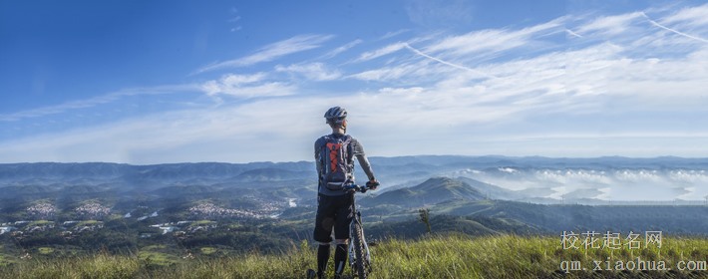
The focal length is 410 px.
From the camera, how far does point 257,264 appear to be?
8.48 metres

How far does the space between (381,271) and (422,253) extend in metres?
1.88

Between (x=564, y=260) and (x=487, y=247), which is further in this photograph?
(x=487, y=247)

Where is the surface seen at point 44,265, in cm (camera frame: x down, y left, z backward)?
(293, 720, -945)

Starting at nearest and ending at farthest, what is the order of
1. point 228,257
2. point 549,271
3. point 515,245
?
point 549,271 < point 515,245 < point 228,257

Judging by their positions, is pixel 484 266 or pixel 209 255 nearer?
pixel 484 266

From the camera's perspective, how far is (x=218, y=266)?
844 cm

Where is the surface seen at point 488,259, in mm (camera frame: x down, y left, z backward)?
(2195, -2450, -7418)

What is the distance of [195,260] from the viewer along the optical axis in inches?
387

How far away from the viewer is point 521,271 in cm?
666

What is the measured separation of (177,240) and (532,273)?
977 cm

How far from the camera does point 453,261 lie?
7223 millimetres

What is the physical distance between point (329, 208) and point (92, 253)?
798cm

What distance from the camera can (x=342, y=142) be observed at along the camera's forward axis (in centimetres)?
719

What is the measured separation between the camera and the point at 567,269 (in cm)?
660

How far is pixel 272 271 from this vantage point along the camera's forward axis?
8.18 m

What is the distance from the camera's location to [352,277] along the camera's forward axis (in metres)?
7.20

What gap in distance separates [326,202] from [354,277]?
4.75ft

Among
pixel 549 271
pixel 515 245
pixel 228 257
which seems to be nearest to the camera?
pixel 549 271

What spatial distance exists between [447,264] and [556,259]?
1885mm

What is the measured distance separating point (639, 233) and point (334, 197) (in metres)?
6.57

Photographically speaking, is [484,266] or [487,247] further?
[487,247]

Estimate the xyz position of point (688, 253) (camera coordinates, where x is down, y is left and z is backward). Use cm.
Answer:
(197, -576, -699)
